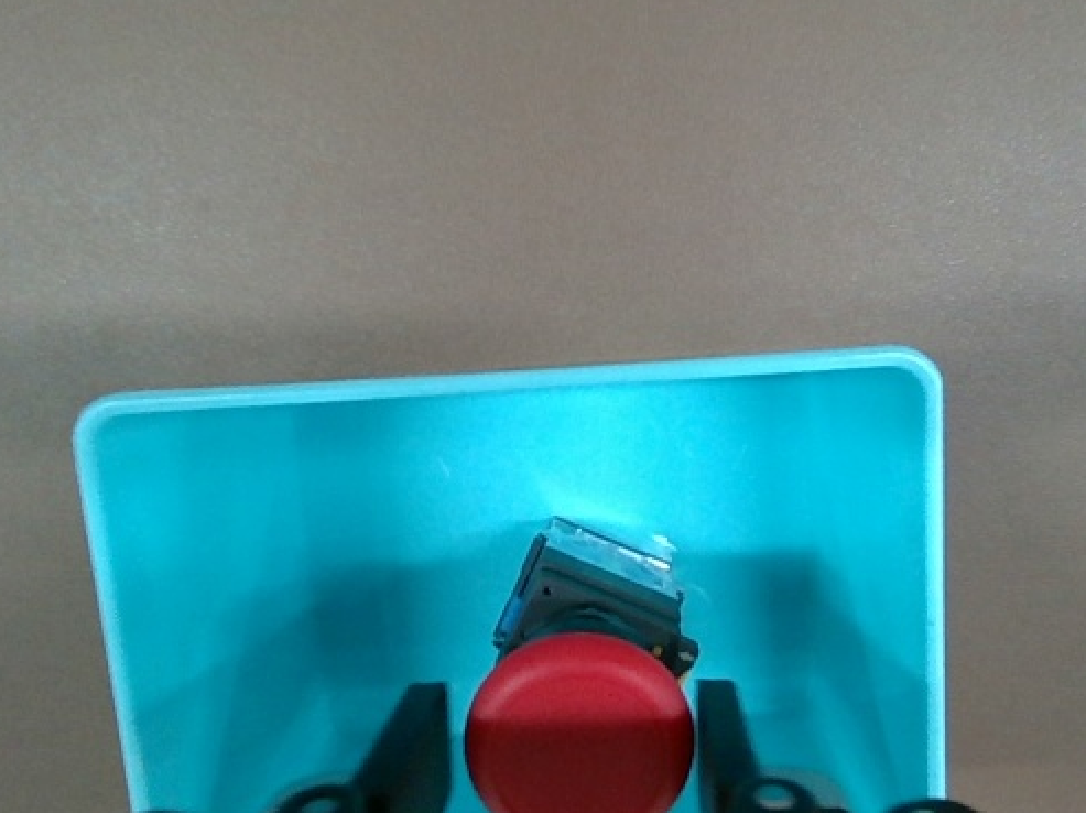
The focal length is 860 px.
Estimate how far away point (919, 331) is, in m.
0.21
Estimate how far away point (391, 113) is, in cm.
20.3
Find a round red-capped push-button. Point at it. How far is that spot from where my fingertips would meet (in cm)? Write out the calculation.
Where the fingertips would meet: at (572, 729), depth ≈ 16.4 cm
Round red-capped push-button: at (582, 721), depth ≈ 14.5 cm
Forward = object depth - fingertip depth = 14.5 - 16.4 = -1.9 cm
Right of the fingertips ≈ 0.3 cm
Down from the fingertips ≈ -0.8 cm
Straight-line distance = sqrt(forward^2 + right^2 + down^2) = sqrt((-1.9)^2 + 0.3^2 + (-0.8)^2) = 2.1 cm
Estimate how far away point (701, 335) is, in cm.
21.3
